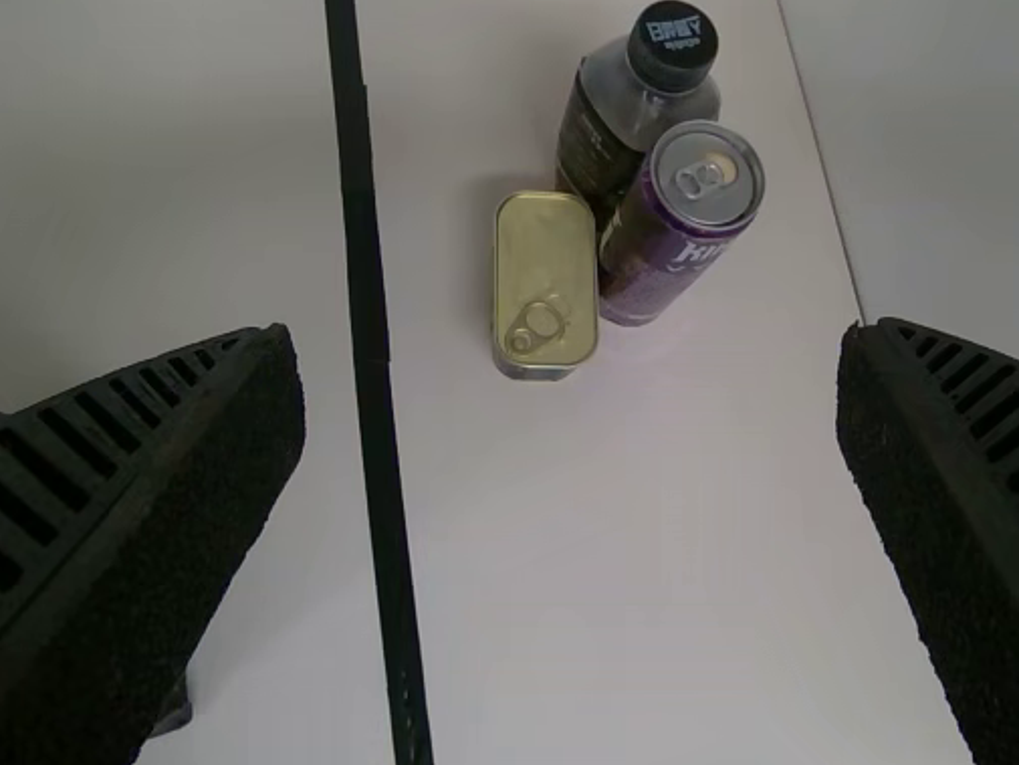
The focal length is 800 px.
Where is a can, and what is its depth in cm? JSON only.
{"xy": [695, 194], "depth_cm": 35.1}
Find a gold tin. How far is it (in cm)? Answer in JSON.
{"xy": [547, 259], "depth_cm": 43.6}
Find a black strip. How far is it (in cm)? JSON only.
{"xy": [368, 305], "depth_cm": 45.2}
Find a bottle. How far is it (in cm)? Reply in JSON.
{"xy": [646, 83], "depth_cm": 36.9}
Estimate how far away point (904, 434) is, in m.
0.086
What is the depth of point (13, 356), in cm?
40.1
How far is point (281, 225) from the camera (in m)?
0.455
